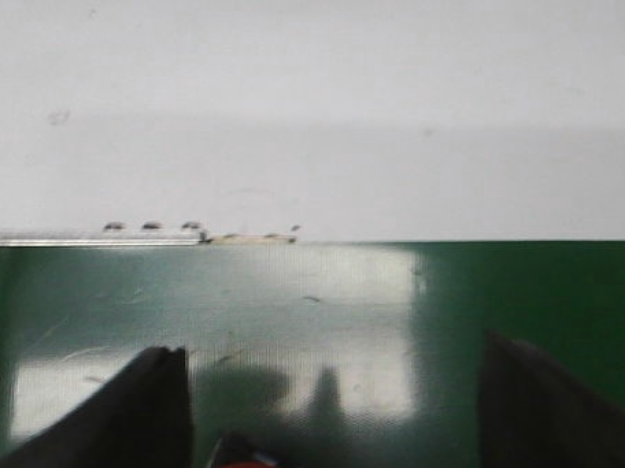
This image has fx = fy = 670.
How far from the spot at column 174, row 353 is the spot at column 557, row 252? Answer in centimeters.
18.3 centimeters

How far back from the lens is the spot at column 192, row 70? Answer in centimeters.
33.1 centimeters

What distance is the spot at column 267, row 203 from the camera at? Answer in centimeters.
31.7 centimeters

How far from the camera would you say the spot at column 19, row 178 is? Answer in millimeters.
311 millimeters

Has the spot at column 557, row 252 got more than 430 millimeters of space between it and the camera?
No

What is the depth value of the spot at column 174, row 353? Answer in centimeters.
11.7 centimeters

